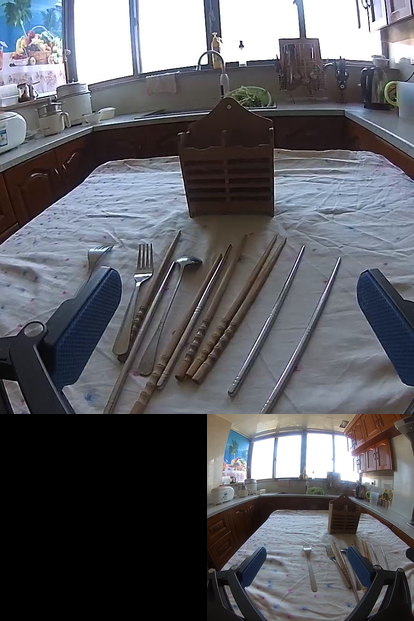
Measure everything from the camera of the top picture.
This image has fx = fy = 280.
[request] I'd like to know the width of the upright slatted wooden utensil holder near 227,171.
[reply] 5.7 in.
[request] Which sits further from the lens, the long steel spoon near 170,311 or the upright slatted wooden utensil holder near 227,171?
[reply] The upright slatted wooden utensil holder.
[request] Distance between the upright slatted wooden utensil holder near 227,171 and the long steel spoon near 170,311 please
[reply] 9.1 in.
